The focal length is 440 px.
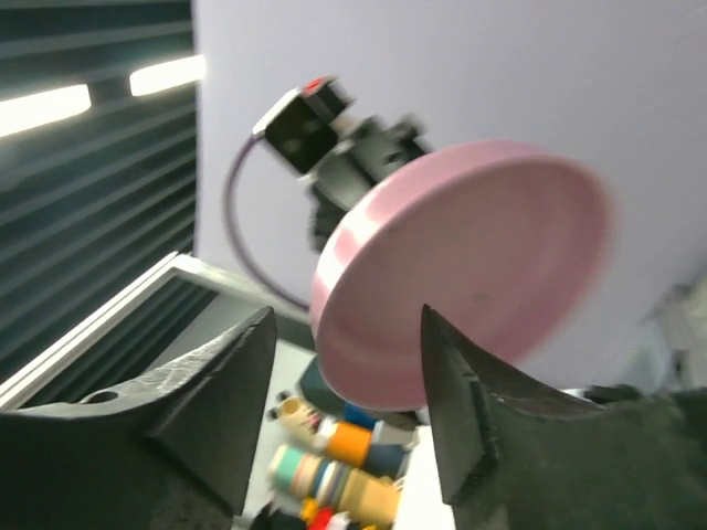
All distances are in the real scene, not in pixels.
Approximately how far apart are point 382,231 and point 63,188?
272.6 cm

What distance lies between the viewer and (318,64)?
666mm

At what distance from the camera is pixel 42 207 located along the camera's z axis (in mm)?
2247

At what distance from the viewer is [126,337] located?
283.2cm

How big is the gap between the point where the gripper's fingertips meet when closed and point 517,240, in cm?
8.3

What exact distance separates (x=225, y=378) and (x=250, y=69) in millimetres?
713

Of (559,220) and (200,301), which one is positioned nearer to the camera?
(559,220)

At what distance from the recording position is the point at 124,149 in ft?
8.481

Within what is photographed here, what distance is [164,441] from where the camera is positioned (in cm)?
6.8

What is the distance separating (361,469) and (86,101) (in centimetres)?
235.1

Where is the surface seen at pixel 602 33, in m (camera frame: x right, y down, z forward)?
(0.300, -0.285, 0.535)

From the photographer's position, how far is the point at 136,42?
234.3cm

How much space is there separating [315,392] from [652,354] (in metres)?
2.068

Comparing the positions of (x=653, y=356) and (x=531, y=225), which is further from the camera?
(x=653, y=356)

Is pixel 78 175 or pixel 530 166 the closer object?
pixel 530 166

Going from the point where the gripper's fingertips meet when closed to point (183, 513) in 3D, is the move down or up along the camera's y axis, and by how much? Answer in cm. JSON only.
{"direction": "down", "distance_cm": 2.7}

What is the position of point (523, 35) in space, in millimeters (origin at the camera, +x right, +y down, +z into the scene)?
(211, -296, 563)

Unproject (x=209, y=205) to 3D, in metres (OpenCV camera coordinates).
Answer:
(-0.312, -0.116, 0.889)

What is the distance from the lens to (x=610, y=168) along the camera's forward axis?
0.613m

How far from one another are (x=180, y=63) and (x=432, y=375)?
305.9cm

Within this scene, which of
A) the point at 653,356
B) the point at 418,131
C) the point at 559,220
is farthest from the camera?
the point at 653,356

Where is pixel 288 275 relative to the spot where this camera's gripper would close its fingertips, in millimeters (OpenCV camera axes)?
(-140, 8, 724)

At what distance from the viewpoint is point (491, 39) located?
576mm

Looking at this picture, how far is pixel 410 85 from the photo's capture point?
64.0 cm

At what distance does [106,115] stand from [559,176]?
9.179 feet

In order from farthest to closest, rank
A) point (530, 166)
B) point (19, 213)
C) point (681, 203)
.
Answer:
point (19, 213) > point (681, 203) > point (530, 166)

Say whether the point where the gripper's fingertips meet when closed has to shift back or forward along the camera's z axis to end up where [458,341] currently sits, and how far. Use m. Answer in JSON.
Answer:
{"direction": "back", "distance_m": 0.041}
